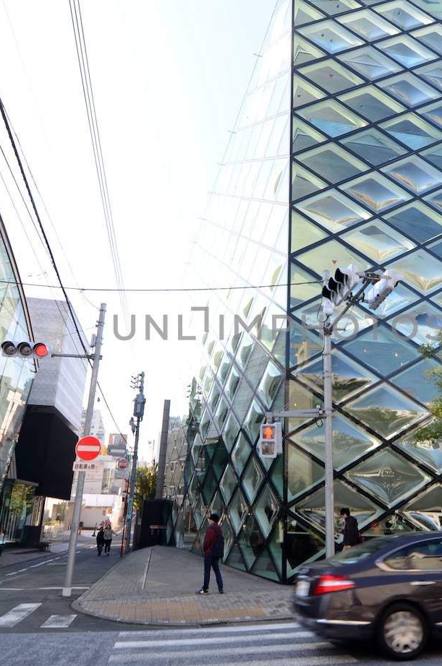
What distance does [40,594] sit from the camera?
48.0 ft

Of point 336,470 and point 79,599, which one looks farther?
point 336,470

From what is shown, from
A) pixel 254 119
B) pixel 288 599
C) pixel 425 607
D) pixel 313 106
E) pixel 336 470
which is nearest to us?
pixel 425 607

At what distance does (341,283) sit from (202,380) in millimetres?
17860

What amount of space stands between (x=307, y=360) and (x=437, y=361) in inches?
179

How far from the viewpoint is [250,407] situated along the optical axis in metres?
20.3

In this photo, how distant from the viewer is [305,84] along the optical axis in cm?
2140

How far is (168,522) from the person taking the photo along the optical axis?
39265 millimetres

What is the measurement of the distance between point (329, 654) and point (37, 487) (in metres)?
46.8

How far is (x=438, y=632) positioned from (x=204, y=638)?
360 centimetres

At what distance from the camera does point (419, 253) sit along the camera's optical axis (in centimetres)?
2005

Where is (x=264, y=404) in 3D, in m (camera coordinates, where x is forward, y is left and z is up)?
(18.91, -1.45, -2.31)

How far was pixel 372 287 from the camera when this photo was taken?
12.2 meters

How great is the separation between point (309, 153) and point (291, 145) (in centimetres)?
69

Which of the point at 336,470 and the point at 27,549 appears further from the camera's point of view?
the point at 27,549

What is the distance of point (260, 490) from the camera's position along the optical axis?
18125 mm

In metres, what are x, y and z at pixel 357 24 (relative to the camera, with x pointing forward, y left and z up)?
(23.53, -5.68, 12.80)

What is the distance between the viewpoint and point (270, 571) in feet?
54.9

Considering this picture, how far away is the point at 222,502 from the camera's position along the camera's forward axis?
22.2 m

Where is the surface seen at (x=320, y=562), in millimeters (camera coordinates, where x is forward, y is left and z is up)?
(7799, -1344, -3071)

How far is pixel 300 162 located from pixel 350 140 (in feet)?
8.21

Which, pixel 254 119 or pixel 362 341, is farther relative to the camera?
pixel 254 119

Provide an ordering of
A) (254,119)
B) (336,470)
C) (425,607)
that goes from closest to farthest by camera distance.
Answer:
(425,607) → (336,470) → (254,119)
